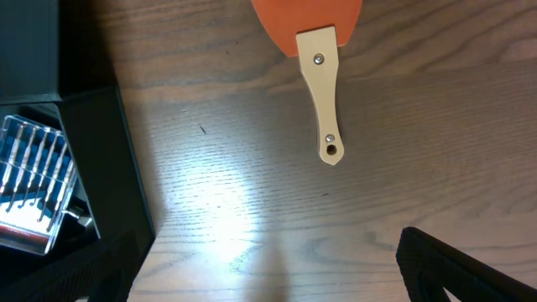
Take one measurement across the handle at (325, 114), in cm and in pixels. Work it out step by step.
Physical size: about 12.6 cm
Edge pixels: (315, 30), (332, 164)
Size in the image = sqrt((332 - 315)^2 + (164 - 30)^2) = 135 px
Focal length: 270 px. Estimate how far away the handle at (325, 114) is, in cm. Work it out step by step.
Distance = focal length * physical size / size in the image = 270 * 12.6 / 135 = 25.2 cm
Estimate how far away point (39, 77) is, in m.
0.181
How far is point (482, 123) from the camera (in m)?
0.279
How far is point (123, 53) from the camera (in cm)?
24.9
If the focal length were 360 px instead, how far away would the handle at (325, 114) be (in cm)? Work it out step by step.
Distance = focal length * physical size / size in the image = 360 * 12.6 / 135 = 33.6 cm
